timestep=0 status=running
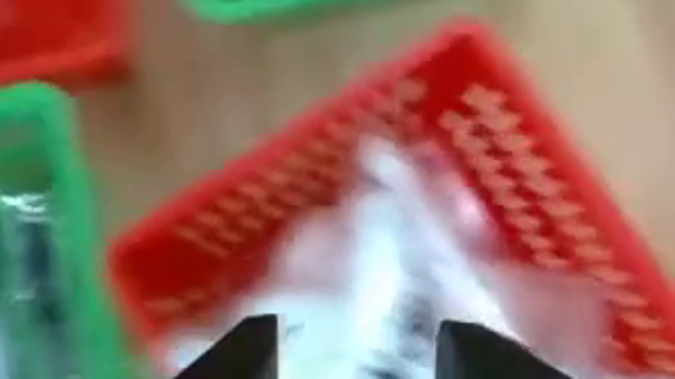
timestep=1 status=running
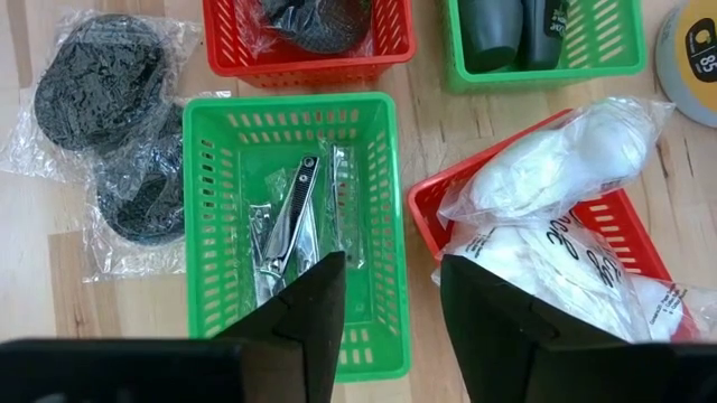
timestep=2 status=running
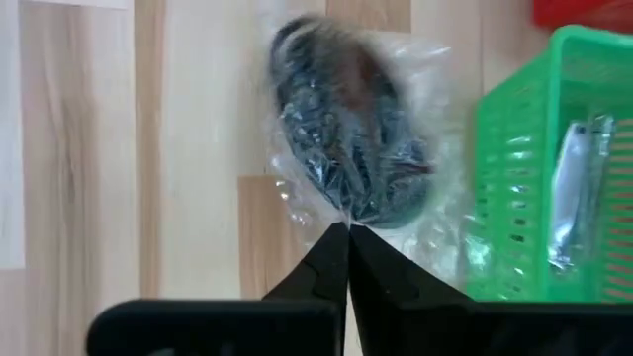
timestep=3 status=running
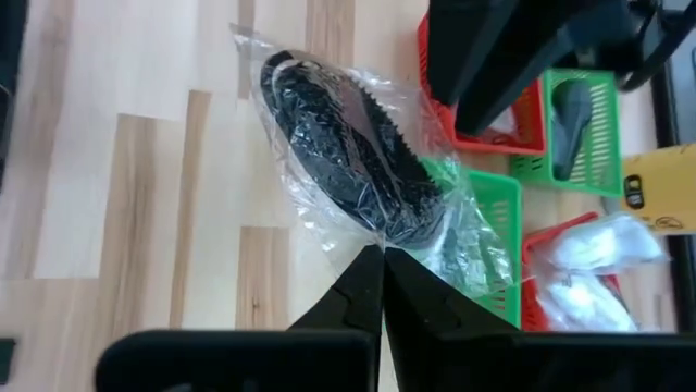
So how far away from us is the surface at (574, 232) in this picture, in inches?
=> The surface at (574, 232) has a depth from the camera of 12.2in.
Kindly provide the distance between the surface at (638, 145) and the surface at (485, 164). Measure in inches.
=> Measured point to point, the surface at (638, 145) and the surface at (485, 164) are 11.6in apart.
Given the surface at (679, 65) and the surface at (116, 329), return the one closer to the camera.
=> Comparing how far the surface at (679, 65) and the surface at (116, 329) are from the camera, the nearer is the surface at (116, 329).
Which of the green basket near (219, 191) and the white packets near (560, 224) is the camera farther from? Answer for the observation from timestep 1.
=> Between the white packets near (560, 224) and the green basket near (219, 191), the one that lies farther from the camera is the green basket.
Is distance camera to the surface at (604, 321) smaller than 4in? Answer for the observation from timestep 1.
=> no
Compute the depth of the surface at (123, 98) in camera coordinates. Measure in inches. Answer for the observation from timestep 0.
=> The z-distance from the camera to the surface at (123, 98) is 9.4in.
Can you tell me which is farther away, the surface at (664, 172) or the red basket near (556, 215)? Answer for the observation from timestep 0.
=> Between the surface at (664, 172) and the red basket near (556, 215), the one lying at greater depth is the surface at (664, 172).
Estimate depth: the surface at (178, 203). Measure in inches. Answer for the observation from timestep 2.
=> The estimated depth of the surface at (178, 203) from the camera is 5.7in.
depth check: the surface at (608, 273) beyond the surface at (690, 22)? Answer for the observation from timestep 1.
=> no
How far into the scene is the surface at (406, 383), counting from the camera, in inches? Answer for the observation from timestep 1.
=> The estimated depth of the surface at (406, 383) from the camera is 9.6in.
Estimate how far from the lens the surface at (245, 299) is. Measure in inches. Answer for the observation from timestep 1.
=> Looking through the camera, the surface at (245, 299) is about 9.2in away.
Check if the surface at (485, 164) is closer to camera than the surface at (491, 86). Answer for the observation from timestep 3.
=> no
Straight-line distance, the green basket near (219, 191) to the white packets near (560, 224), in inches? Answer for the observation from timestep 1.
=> The estimated distance from the white packets near (560, 224) to the green basket near (219, 191) is 7.4in.
